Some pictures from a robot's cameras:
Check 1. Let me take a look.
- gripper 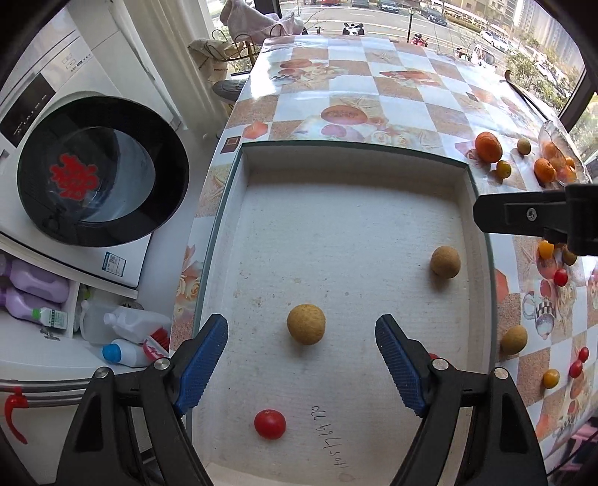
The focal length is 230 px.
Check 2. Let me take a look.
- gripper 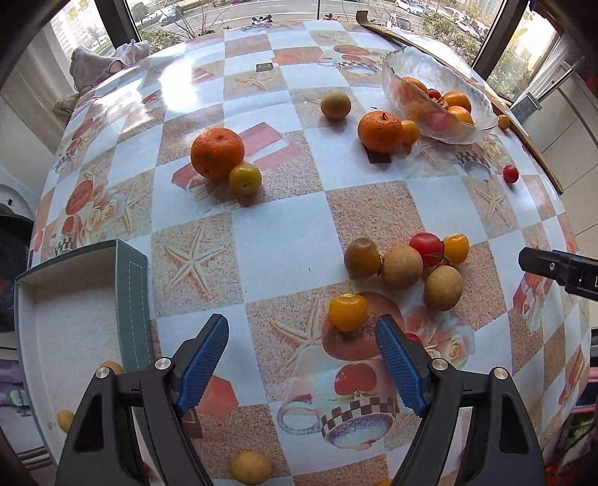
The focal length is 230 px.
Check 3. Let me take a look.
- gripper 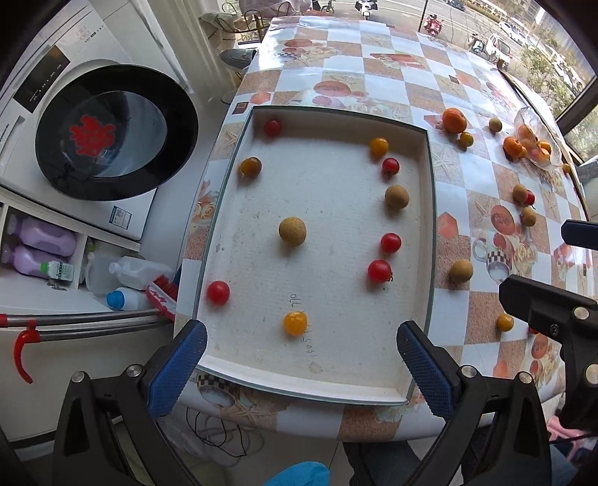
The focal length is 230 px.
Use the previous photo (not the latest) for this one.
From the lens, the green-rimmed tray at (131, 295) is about 11.5cm away.
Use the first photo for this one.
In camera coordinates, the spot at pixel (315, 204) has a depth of 19.3cm.
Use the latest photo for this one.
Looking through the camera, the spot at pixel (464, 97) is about 25.8cm away.
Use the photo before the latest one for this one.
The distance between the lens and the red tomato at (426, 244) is 12.9cm.
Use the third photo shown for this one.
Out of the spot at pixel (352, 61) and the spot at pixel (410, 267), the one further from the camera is the spot at pixel (352, 61).
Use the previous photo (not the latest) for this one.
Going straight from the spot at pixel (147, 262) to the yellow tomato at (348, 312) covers 14.1cm.
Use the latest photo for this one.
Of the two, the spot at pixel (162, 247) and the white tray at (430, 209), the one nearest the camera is the white tray at (430, 209).
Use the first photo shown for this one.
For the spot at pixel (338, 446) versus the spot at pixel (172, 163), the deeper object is the spot at pixel (172, 163).
